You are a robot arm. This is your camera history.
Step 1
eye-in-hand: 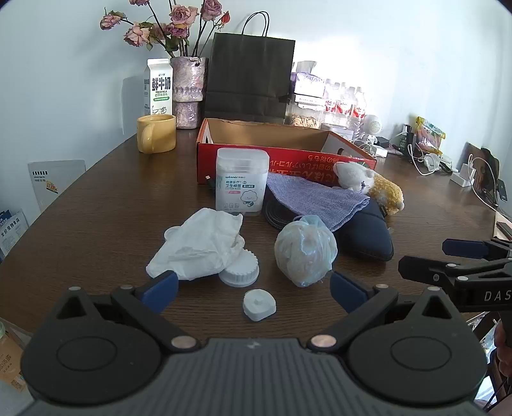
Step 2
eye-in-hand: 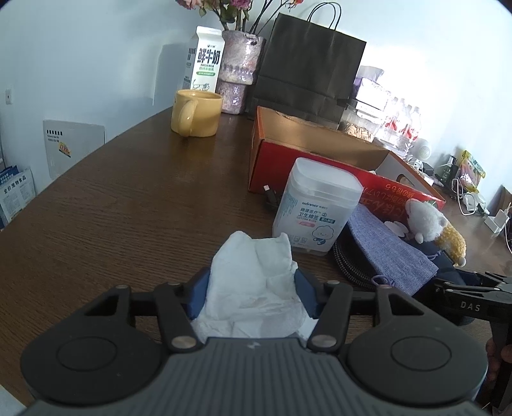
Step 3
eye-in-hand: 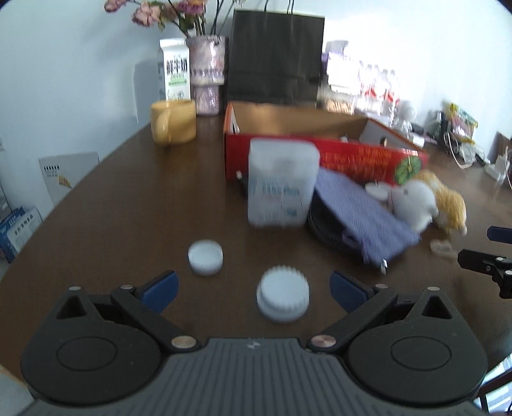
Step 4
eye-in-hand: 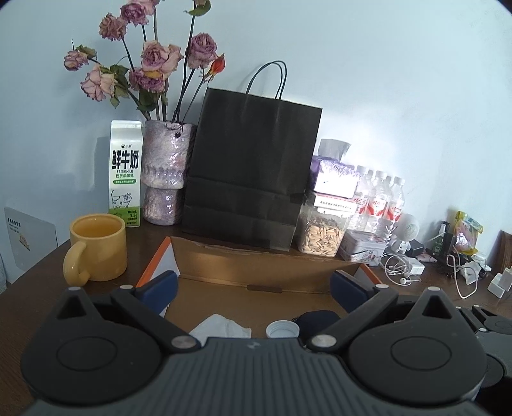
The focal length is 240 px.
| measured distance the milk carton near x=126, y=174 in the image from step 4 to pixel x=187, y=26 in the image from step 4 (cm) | 42.7 |
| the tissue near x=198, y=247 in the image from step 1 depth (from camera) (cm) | 22.2 |
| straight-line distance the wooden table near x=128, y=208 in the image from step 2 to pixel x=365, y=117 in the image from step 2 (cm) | 62.0 |
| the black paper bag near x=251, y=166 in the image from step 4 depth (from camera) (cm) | 49.9 |
